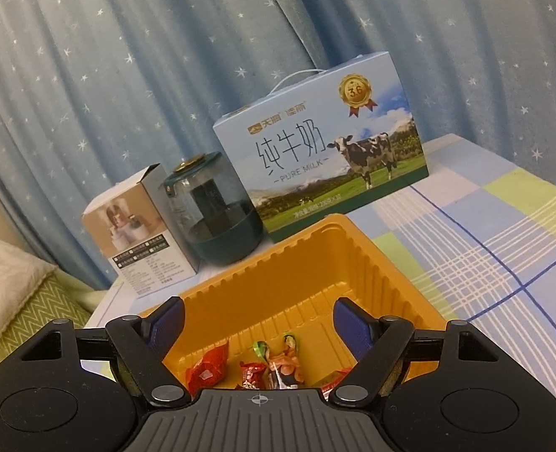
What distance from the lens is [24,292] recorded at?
0.85 metres

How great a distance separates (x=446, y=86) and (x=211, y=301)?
1.965 ft

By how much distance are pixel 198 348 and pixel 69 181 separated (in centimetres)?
97.3

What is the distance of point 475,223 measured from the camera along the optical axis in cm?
31.6

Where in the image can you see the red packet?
(208,369)

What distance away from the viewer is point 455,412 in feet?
0.15

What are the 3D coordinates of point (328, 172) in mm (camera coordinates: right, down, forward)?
(72, -77, 442)

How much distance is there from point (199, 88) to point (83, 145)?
44.4 centimetres

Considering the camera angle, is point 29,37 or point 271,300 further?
point 29,37

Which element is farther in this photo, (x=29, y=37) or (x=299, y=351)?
(x=29, y=37)

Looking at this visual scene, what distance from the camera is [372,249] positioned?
0.854 ft

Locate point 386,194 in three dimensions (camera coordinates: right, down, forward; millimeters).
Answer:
(166, -48, 459)

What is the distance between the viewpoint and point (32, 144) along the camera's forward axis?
35.10 inches

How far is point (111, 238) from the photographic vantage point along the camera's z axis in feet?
1.53

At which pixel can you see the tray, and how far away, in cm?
(382, 264), 24.2 cm

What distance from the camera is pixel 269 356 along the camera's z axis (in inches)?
11.02

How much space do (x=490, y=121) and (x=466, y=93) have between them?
3.28 inches

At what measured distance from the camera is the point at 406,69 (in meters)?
0.54

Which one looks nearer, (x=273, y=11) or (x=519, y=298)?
(x=519, y=298)
